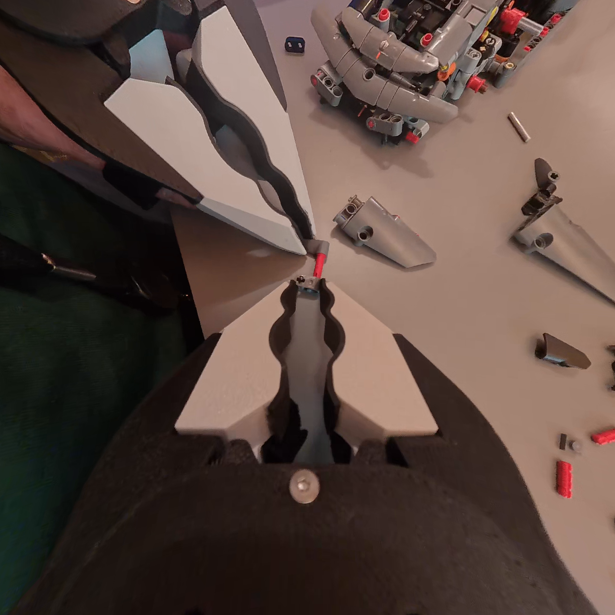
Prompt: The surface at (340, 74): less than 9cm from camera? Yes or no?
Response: no

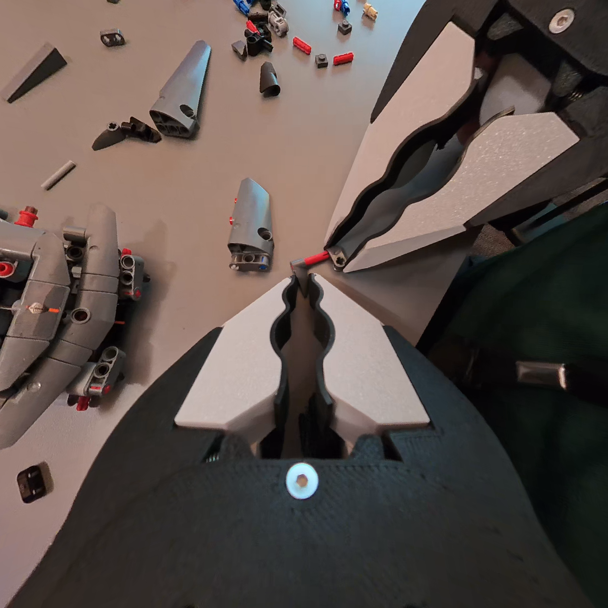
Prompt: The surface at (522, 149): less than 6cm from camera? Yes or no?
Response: no

